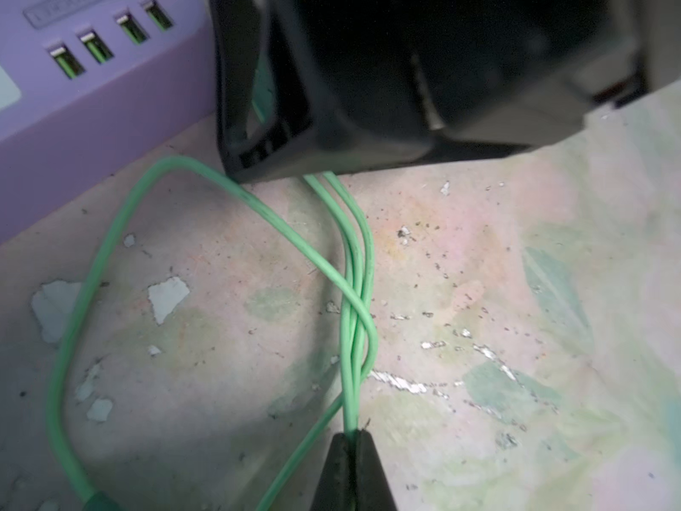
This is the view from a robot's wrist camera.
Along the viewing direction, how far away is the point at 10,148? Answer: ~3.4 inches
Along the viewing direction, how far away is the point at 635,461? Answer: ~4.7 inches
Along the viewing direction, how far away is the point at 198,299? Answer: ~4.2 inches
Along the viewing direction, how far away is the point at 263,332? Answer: ~4.3 inches
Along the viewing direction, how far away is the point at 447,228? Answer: ~5.1 inches
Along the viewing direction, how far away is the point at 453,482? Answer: ~4.2 inches
